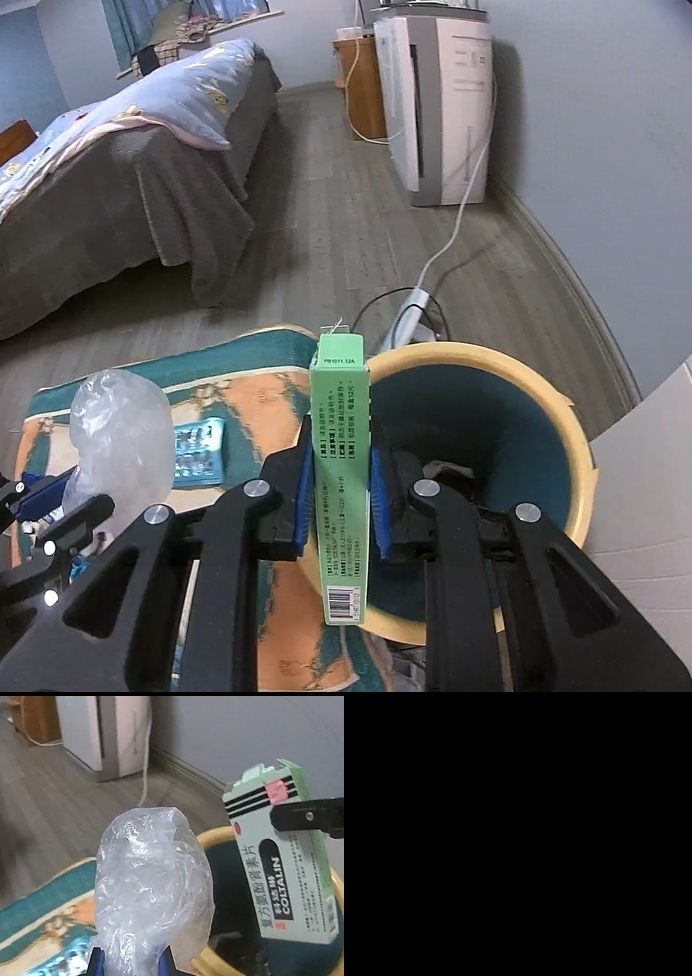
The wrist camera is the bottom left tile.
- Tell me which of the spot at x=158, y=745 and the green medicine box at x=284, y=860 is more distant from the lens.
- the spot at x=158, y=745
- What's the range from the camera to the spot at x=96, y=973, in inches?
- roughly 3.6 in
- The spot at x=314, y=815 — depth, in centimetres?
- roughly 14.3 cm
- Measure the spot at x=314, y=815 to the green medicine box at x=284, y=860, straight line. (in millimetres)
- roughly 53 mm
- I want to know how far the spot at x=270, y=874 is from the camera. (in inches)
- roughly 7.8 in
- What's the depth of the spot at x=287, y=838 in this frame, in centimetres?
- roughly 18.3 cm
